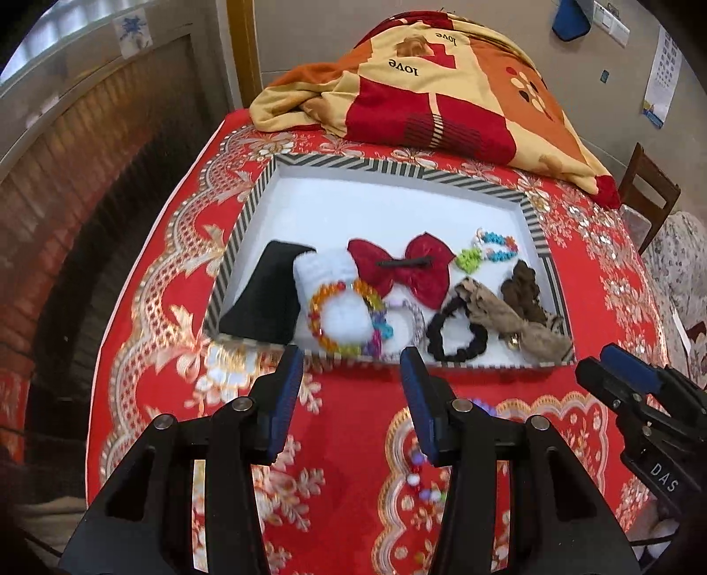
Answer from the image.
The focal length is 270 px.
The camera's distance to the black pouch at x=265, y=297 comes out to 19.0 centimeters.
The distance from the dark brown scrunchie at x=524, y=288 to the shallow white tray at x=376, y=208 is 18.2 centimeters.
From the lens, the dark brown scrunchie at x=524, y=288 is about 23.2 centimeters away.
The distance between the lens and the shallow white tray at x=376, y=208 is 29.7 centimeters.
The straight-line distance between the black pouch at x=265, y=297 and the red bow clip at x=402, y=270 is 12.1 centimeters.
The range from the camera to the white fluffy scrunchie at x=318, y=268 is 20.2 centimeters.
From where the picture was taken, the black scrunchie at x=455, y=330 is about 23.2 centimeters away.
